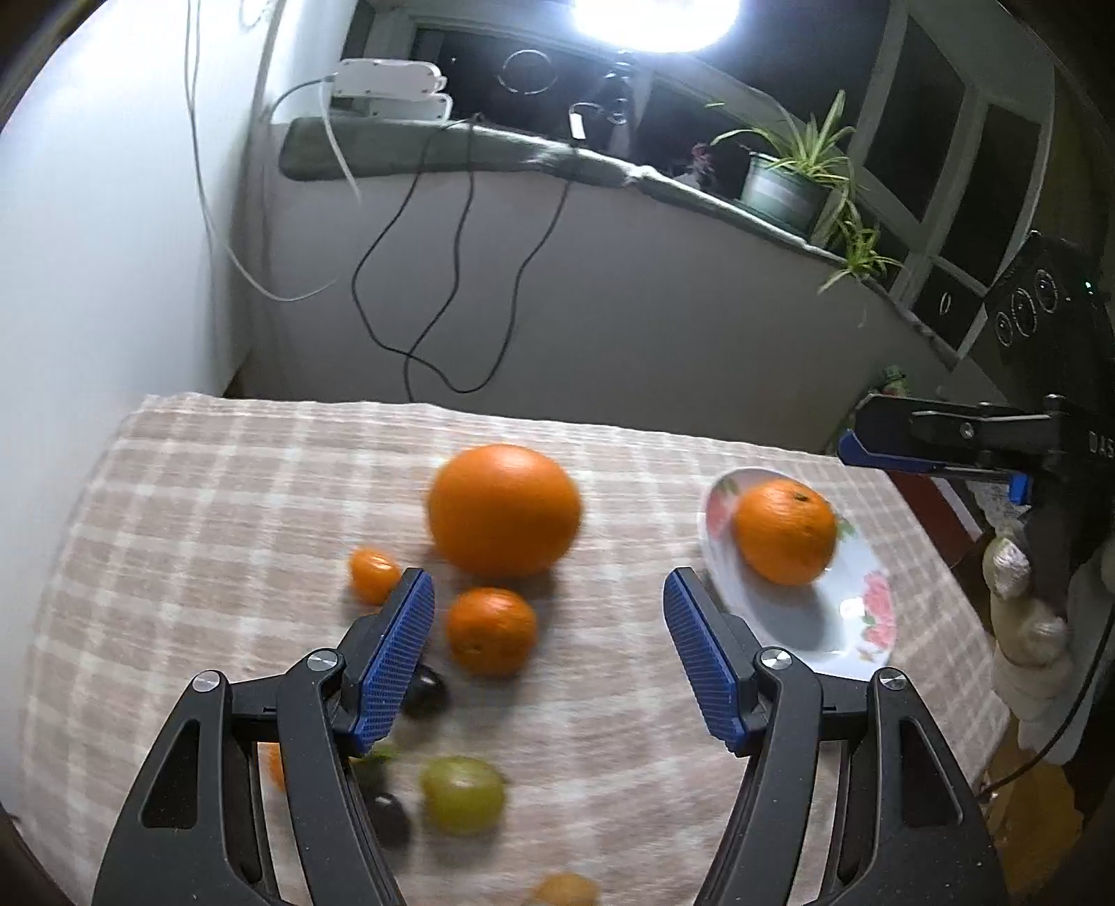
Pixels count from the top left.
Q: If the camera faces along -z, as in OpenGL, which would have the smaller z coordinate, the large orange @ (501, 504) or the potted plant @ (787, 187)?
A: the potted plant
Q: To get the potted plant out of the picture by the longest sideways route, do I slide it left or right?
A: left
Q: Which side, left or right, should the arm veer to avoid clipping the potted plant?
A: left
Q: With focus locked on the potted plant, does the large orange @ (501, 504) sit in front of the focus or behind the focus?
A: in front of the focus
